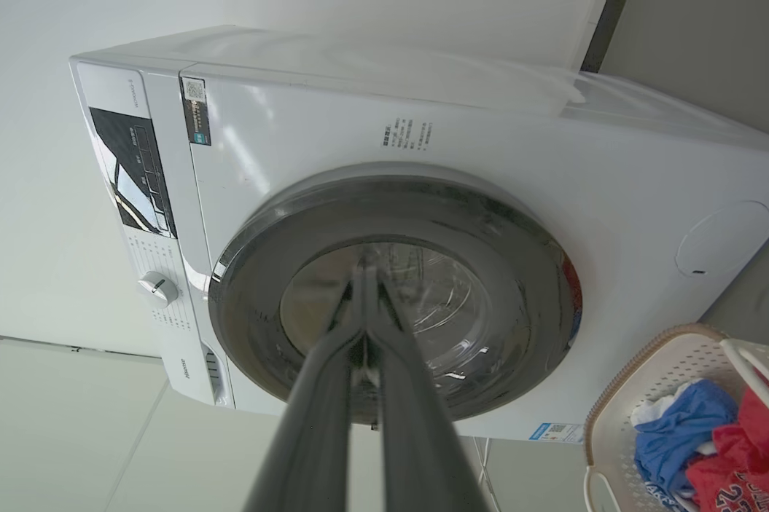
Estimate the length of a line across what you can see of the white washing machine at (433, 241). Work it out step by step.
Actual span: about 81.3 cm
Edges: (114, 204), (734, 277)
Span in the image = sqrt((734 - 114)^2 + (277 - 204)^2) = 624 px
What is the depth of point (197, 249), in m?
0.475
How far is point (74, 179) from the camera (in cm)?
109.0
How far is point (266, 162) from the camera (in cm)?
39.1
